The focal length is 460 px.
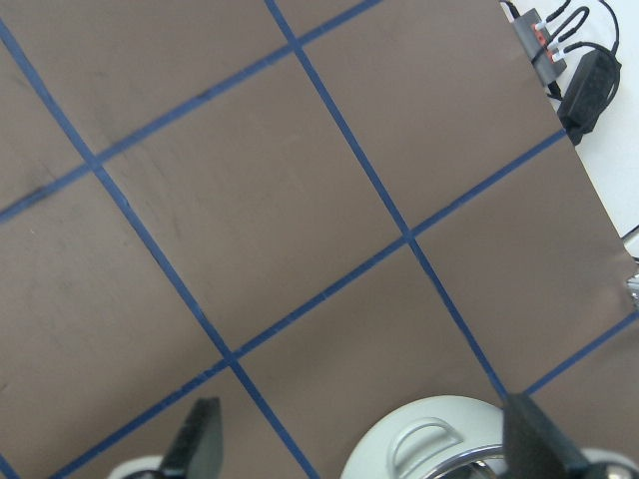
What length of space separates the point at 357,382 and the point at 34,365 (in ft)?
1.07

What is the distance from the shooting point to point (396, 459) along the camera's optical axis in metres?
0.41

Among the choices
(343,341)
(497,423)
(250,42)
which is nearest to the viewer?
(497,423)

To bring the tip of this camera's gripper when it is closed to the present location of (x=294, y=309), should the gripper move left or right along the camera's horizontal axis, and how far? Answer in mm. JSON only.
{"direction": "left", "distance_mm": 44}

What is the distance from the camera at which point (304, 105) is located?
0.48 meters

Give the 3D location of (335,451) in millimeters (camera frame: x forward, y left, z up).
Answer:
(508, -13, -234)

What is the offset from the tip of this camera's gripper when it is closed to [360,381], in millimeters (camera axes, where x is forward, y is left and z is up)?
(350, -29, -99)

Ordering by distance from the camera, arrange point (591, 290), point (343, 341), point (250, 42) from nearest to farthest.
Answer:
point (250, 42) → point (343, 341) → point (591, 290)

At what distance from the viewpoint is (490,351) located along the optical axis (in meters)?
0.54

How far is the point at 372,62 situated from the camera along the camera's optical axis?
495mm

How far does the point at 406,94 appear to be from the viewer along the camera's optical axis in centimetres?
50.4

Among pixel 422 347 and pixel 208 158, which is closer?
pixel 208 158

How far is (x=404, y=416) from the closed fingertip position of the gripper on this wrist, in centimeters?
30.7

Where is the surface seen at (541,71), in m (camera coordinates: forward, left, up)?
(0.610, -0.288, 0.222)

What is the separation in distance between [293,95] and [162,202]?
0.566 feet

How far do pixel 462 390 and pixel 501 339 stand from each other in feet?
0.25

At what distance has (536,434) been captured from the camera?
4.78 inches

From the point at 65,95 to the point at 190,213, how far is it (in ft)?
0.52

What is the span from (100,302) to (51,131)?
6.73 inches

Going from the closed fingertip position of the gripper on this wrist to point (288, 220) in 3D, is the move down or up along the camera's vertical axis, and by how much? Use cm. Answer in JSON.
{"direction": "up", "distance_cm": 7.8}

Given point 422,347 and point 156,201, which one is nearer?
point 156,201

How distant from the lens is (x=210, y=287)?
474 millimetres

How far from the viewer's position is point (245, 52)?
469 mm

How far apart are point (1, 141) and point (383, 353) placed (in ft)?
1.43

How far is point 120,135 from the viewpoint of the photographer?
0.45 m

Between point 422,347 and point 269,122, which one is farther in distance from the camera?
point 422,347

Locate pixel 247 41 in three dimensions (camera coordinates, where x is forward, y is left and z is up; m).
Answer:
(0.468, 0.078, 0.201)
